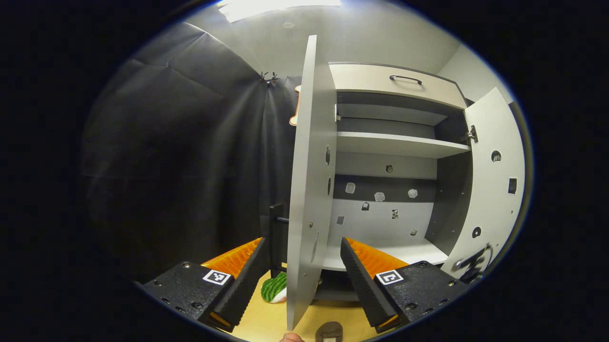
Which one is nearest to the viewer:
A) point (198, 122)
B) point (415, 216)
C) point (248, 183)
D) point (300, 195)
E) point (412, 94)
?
point (300, 195)

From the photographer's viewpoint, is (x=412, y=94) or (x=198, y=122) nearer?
(x=412, y=94)

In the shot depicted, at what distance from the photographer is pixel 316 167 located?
0.19 m

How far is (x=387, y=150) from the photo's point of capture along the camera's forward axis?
0.53 metres

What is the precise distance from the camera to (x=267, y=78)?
0.88 meters

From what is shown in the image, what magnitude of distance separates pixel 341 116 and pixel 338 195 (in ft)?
1.36

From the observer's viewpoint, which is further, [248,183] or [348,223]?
[248,183]

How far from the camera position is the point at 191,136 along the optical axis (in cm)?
42.5

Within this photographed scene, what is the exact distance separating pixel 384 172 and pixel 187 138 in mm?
799

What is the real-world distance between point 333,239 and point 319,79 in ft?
2.18

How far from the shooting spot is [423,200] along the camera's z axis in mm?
533

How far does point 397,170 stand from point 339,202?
307 mm

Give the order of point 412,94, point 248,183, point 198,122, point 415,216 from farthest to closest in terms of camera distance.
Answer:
point 248,183, point 415,216, point 198,122, point 412,94

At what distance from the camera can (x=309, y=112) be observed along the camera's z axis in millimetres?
159

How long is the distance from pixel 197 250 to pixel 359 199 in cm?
73.5

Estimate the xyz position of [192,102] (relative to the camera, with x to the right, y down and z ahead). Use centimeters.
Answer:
(-41.7, -30.4, 38.9)

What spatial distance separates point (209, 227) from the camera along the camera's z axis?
0.51 meters

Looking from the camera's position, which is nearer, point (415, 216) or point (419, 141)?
point (419, 141)

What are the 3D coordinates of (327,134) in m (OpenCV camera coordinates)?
(0.038, -0.077, 0.248)

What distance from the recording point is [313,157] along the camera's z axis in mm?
179

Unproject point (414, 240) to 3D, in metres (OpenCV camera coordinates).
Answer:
(0.533, 0.366, 0.529)

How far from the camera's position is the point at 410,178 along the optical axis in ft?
1.84

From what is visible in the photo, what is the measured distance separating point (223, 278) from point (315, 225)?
0.17 meters
